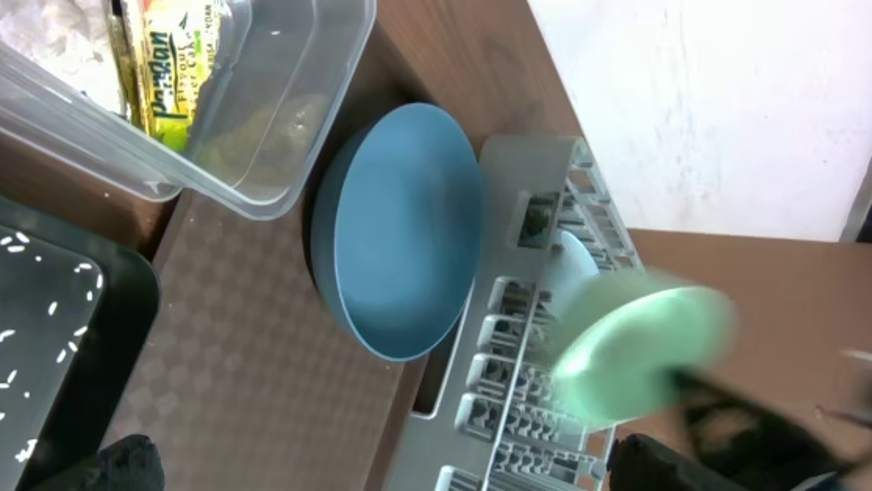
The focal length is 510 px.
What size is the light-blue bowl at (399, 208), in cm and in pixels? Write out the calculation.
True size ≈ 19.4 cm
Edge pixels: (386, 358), (406, 107)
Size in pixels = √((406 - 386)² + (358 - 107)²) = 252 px
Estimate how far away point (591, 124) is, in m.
0.785
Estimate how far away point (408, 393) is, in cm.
49.5
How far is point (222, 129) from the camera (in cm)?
28.1
